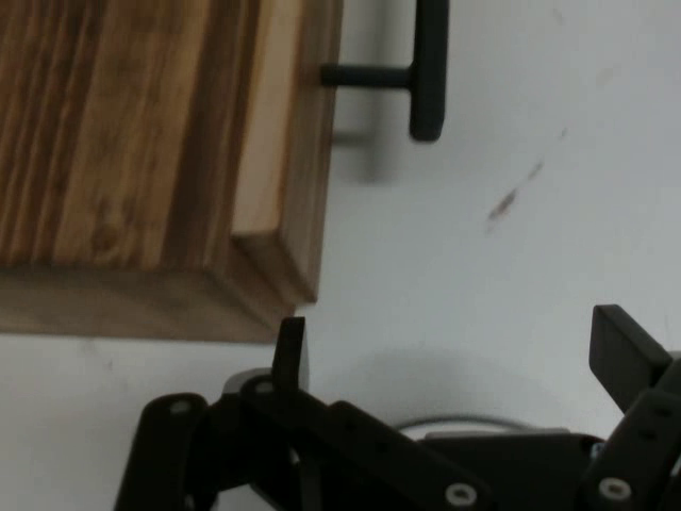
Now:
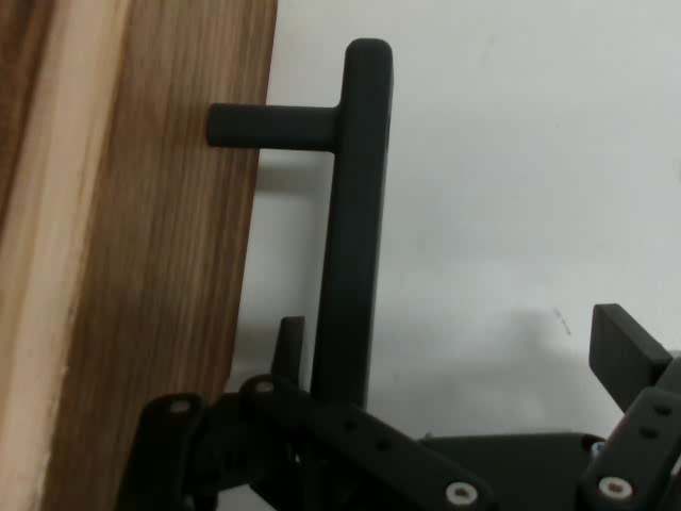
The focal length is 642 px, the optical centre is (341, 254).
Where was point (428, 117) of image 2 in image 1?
out of view
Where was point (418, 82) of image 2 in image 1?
out of view
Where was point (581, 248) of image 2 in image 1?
out of view
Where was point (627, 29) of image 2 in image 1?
out of view
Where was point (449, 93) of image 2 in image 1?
out of view
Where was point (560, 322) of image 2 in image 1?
[556, 19]
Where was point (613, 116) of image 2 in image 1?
out of view
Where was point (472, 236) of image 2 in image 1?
out of view
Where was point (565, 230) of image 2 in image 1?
out of view
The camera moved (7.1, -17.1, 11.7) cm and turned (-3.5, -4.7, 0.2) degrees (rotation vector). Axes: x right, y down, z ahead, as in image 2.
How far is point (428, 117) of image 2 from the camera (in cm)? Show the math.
Same point in image 1: out of view, so can't triangulate
Depth by eye ≈ 24.4 cm
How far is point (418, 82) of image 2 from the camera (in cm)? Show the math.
Same point in image 1: out of view, so can't triangulate
Depth by eye ≈ 24.9 cm
